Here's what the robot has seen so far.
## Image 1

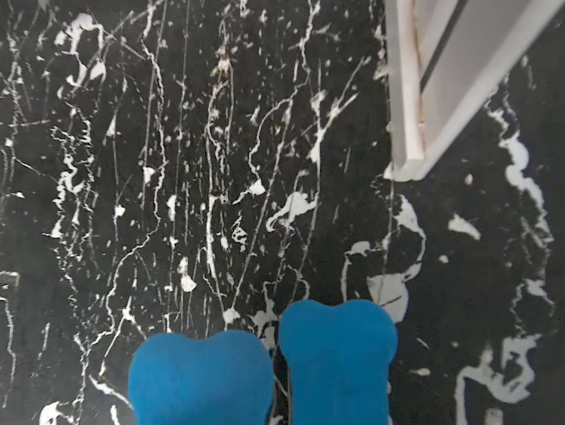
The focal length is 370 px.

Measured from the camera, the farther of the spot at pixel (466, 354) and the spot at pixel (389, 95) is the spot at pixel (389, 95).
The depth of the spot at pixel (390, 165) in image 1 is 15.9 cm.
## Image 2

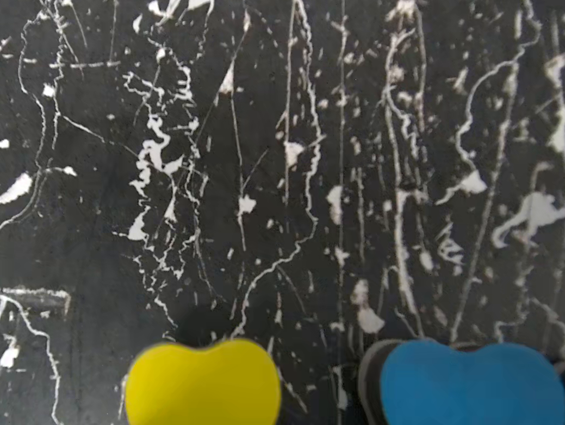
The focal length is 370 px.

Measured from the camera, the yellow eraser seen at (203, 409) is 8.3 cm away.
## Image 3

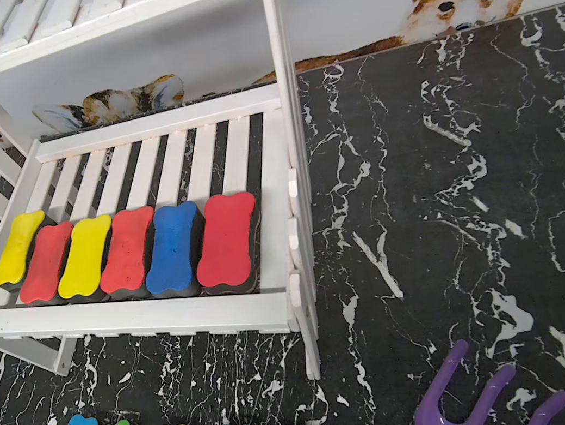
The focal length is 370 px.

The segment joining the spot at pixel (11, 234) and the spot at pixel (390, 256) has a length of 36.5 cm.
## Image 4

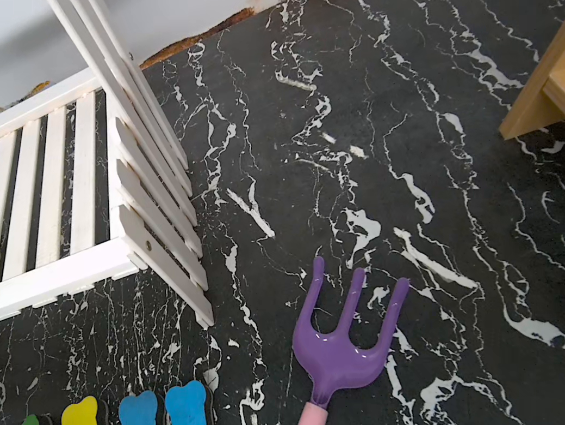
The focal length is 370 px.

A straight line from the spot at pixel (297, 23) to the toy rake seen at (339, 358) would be 40.9 cm long.
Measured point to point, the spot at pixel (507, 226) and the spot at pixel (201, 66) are 40.3 cm apart.
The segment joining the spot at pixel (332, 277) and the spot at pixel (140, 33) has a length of 45.6 cm.
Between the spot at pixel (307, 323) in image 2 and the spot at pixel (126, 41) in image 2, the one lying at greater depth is the spot at pixel (126, 41) in image 2.
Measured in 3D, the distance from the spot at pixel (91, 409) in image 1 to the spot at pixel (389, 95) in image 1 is 17.9 cm.
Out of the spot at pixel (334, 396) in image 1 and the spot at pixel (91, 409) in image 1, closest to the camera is the spot at pixel (334, 396) in image 1.
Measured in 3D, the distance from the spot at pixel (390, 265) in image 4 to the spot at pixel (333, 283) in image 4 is 4.9 cm.
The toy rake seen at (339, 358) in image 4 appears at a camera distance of 28.9 cm.
